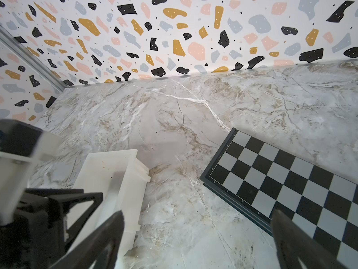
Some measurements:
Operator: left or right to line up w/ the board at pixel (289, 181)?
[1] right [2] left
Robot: [1] right
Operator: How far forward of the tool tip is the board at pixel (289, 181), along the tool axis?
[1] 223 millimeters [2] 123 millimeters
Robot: [2] 123 millimeters
